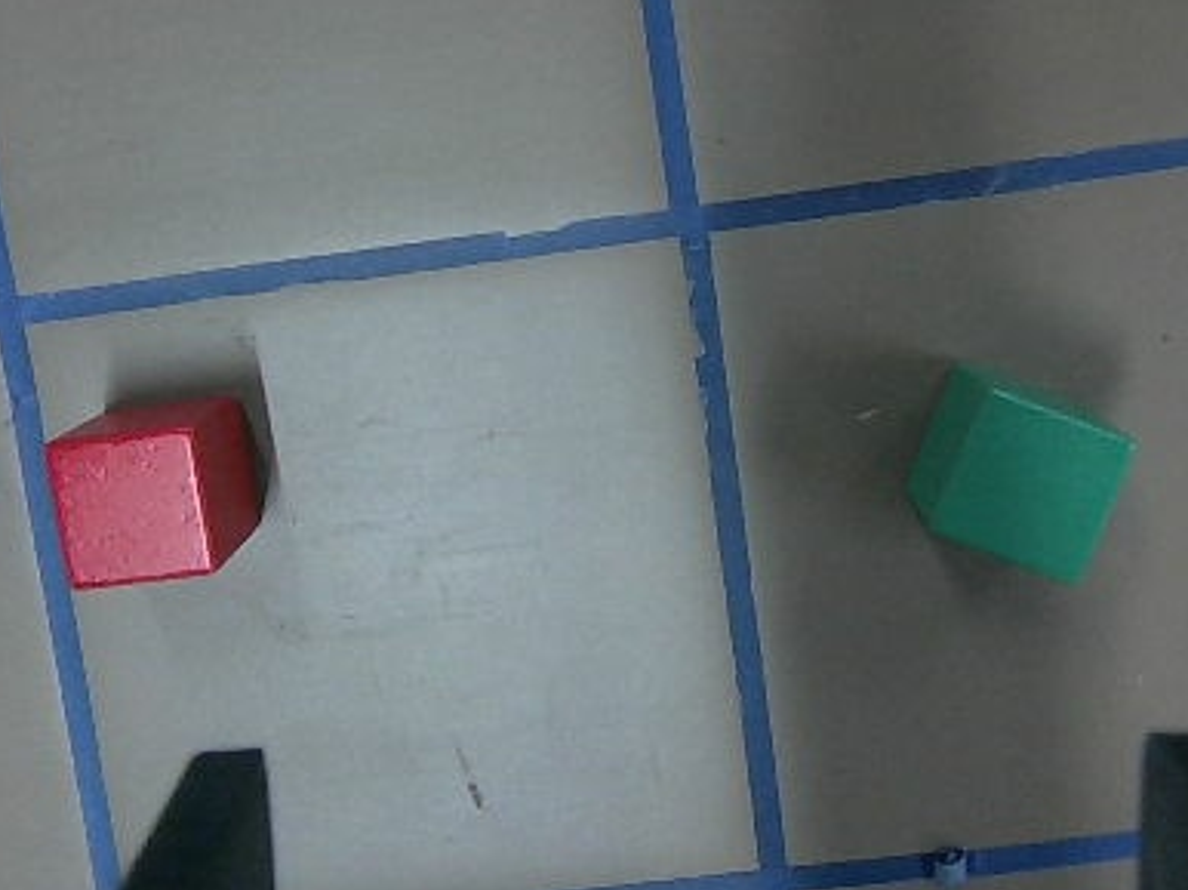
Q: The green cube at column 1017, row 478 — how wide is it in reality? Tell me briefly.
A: The green cube at column 1017, row 478: about 6.1 cm.
